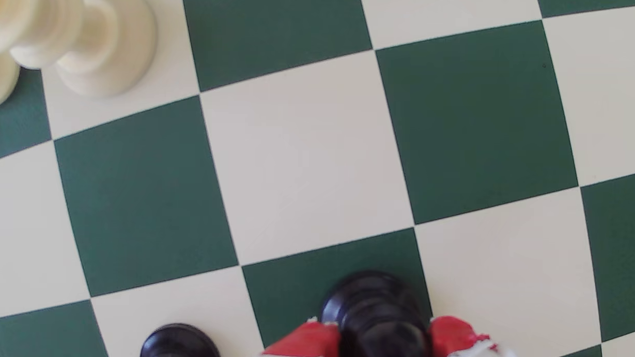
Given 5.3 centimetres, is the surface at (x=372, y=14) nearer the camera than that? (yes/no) no
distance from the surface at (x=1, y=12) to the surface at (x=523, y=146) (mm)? approx. 104 millimetres
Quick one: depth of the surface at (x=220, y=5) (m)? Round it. approx. 0.13 metres
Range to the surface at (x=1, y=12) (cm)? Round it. approx. 8 centimetres
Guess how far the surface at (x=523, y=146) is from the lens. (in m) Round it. approx. 0.13 metres
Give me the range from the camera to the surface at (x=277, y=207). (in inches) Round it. approx. 5 inches
